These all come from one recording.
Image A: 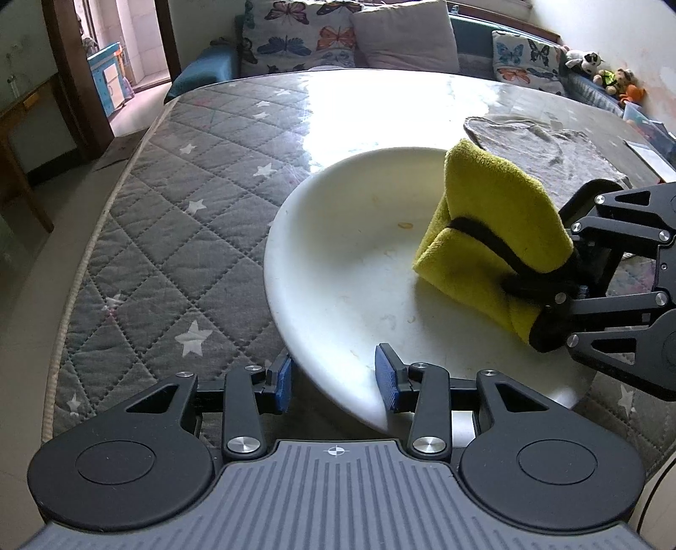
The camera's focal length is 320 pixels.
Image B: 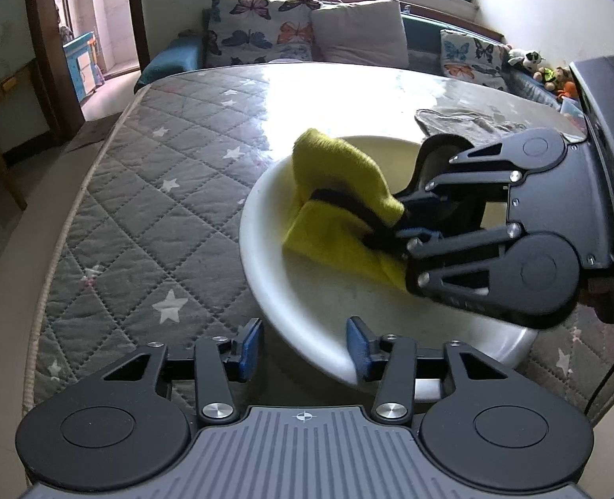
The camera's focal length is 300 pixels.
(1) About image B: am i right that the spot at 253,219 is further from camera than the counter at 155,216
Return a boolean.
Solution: false
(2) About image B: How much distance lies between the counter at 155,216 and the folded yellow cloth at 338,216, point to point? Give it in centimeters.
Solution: Just about 16.5 cm.
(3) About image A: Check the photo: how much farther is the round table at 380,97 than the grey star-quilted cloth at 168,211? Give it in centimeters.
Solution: About 14.8 cm further away.
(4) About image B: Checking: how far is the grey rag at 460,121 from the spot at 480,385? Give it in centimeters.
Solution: 47.5 cm or so.
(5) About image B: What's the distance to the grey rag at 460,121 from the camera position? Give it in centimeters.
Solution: Looks like 41.1 cm.
